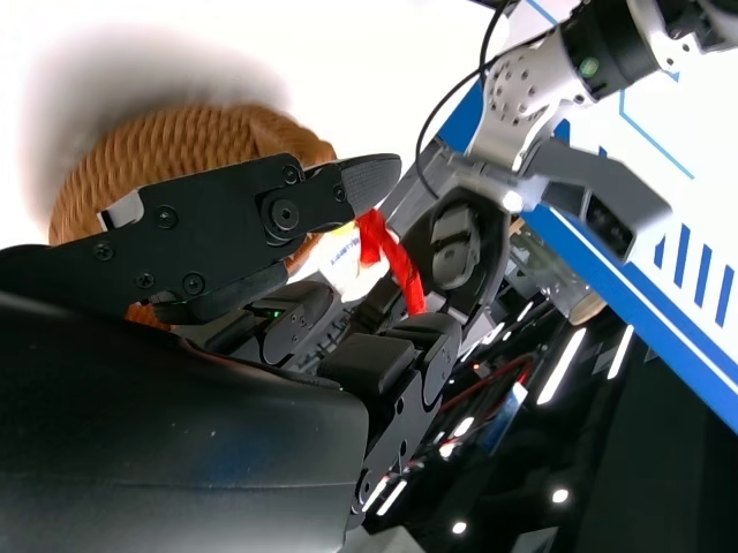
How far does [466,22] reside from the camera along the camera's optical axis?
0.51 m

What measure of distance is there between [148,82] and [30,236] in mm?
120

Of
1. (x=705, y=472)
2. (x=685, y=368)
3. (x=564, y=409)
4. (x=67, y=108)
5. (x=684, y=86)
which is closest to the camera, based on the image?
(x=67, y=108)

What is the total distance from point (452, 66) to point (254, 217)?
1.882ft

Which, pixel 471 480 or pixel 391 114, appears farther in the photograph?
pixel 471 480

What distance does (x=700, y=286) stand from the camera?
1047mm

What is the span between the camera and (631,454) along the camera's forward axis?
2.91 meters

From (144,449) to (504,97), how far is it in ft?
1.18

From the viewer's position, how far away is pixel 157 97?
10.35 inches

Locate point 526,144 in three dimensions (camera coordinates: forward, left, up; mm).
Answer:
(350, -119, 105)

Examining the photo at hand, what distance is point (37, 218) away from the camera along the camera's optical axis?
10.43 inches

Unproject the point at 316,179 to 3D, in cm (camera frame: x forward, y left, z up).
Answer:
(9.6, 1.2, 2.1)

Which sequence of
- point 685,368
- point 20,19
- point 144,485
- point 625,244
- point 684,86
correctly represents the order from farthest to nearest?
point 685,368, point 684,86, point 625,244, point 20,19, point 144,485

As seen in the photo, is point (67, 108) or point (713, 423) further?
point (713, 423)

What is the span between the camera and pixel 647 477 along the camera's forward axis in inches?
106.06

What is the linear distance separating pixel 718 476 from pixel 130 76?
3163 millimetres

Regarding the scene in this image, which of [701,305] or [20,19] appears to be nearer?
[20,19]

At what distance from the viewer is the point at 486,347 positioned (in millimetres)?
5478

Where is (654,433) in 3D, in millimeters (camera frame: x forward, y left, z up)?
(2902, -1820, -995)

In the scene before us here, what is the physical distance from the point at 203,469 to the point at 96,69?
233mm

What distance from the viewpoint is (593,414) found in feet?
11.16

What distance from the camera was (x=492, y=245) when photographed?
36.2 cm
